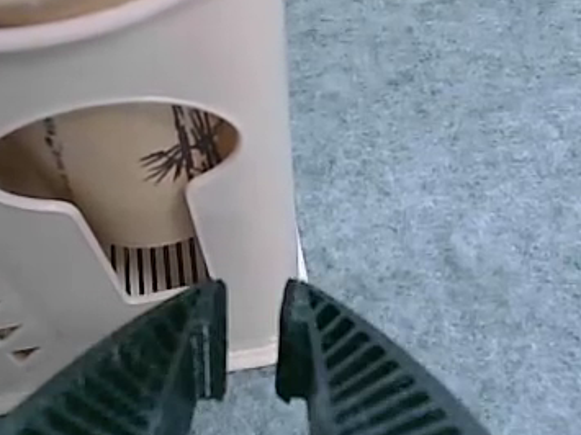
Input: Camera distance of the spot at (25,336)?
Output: 19.7 centimetres
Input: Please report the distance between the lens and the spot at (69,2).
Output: 10.3 centimetres
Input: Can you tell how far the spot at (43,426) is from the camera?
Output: 9.2 centimetres
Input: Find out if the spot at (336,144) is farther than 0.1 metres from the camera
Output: yes
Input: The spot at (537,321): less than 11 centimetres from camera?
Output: no
